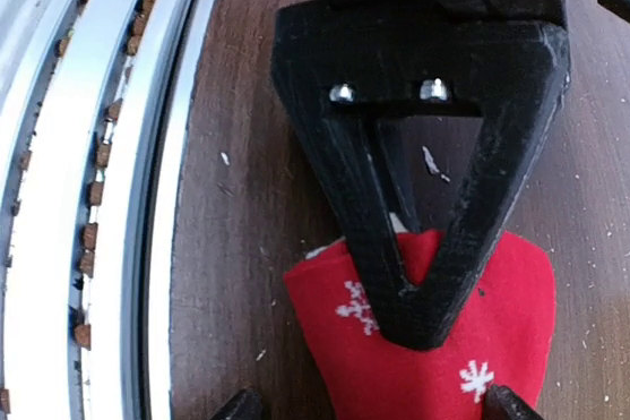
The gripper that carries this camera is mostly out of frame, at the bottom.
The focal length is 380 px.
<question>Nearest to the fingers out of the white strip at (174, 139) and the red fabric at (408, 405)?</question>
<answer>The red fabric.</answer>
